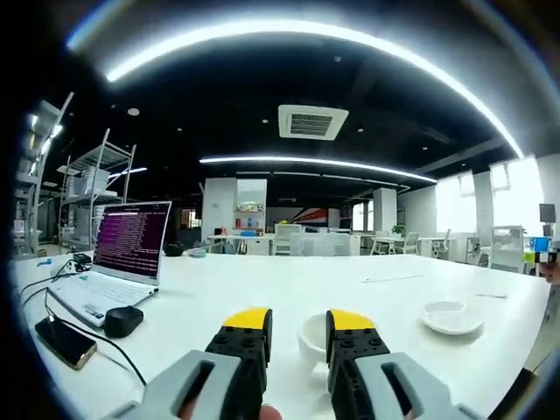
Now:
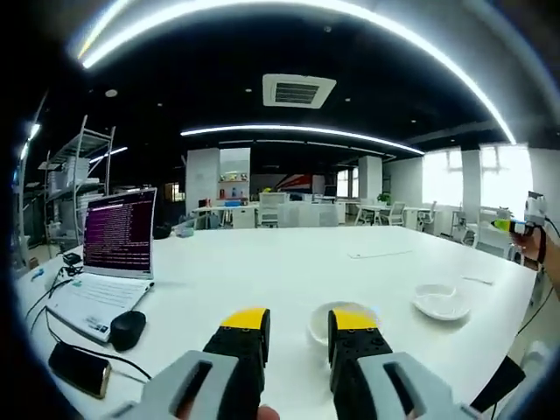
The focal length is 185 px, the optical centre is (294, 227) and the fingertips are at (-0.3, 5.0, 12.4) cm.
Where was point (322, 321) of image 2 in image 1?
[318, 329]
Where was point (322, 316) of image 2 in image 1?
[318, 324]
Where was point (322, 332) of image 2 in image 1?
[319, 341]
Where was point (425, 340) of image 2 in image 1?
[433, 356]
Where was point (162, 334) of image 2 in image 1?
[159, 333]
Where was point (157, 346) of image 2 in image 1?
[152, 343]
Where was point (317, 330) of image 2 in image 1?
[312, 337]
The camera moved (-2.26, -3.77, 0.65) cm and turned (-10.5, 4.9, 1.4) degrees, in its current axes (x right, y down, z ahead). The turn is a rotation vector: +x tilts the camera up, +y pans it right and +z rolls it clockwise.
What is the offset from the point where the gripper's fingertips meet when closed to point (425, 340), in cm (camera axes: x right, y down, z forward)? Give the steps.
Same point in image 1: (433, 356)
Lens distortion: large, but it has little effect on this depth
Corrected for the turn = (433, 356) rotated by (10.5, -4.9, -1.4) degrees = (400, 303)
Shift in y = 303 - 340 = -37 px
Pixels from centre = 303 - 227 = 76 px
Depth = (focal length * move down - pixels from centre * move ahead) / shift = (185 * (-3.77) - 76 * 0.65) / (-37) = (-697.45 - 49.4) / (-37) = -746.85 / (-37) = 20.2 cm
Right of the camera ≈ 21.6 cm
Down from the camera ≈ 18.7 cm
From the fingertips = (right, down, depth) - fingertips = (21.6, 18.7, 20.2) - (-0.3, 5.0, 12.4) = (21.9, 13.7, 7.8) cm
Would closing now pinch that exact spot? no
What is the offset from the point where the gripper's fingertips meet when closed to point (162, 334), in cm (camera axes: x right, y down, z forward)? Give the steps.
Same point in image 1: (159, 333)
Lens distortion: large, but it has little effect on this depth
Corrected for the turn = (159, 333) rotated by (10.5, -4.9, -1.4) degrees = (149, 300)
Shift in y = 300 - 334 = -34 px
Pixels from centre = 300 - 227 = 73 px
Depth = (focal length * move down - pixels from centre * move ahead) / shift = (185 * (-3.77) - 73 * 0.65) / (-34) = (-697.45 - 47.45) / (-34) = -744.9 / (-34) = 21.9 cm
Right of the camera ≈ -23.0 cm
Down from the camera ≈ 18.7 cm
From the fingertips = (right, down, depth) - fingertips = (-23.0, 18.7, 21.9) - (-0.3, 5.0, 12.4) = (-22.7, 13.7, 9.5) cm
Would closing now pinch that exact spot? no
